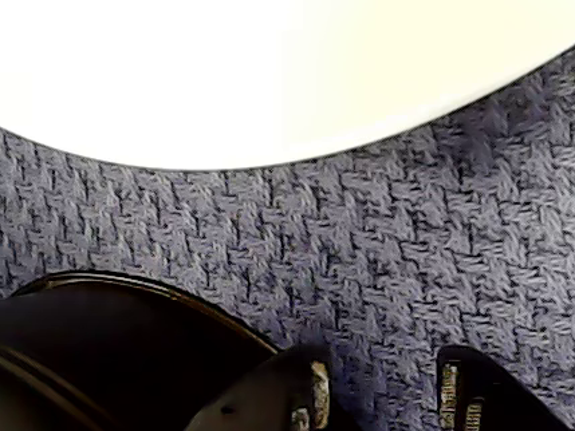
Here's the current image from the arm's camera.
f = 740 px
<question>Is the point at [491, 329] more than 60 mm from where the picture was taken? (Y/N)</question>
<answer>Y</answer>
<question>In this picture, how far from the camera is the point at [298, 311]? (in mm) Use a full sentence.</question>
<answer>The point at [298, 311] is at a depth of 145 mm.</answer>
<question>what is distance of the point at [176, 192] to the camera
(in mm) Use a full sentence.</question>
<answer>The point at [176, 192] has a depth from the camera of 150 mm.</answer>
